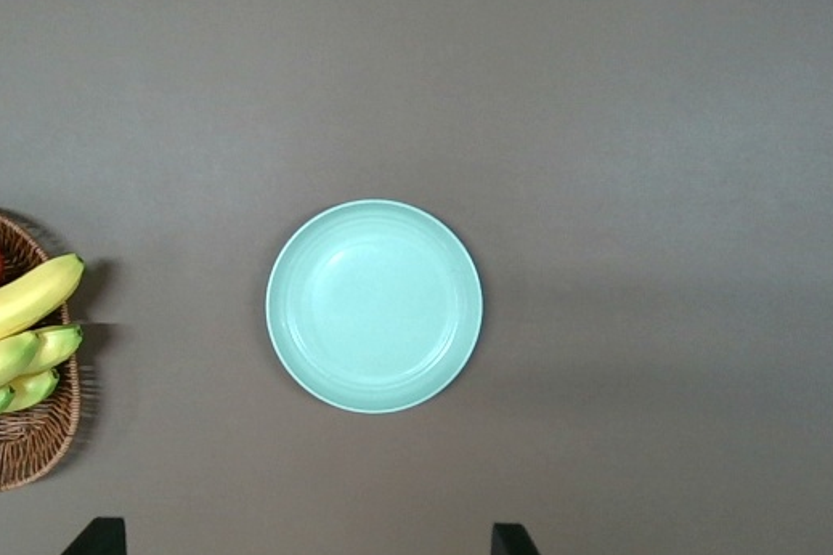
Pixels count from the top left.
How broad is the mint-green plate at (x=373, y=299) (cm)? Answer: Maybe 19.8 centimetres.
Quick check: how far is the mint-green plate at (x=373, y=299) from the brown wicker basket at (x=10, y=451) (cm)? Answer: Roughly 39.7 centimetres.
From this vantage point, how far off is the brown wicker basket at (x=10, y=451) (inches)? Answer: Looks like 24.6 inches.
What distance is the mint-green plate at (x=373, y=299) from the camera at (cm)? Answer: Somewhere near 59.2 centimetres.
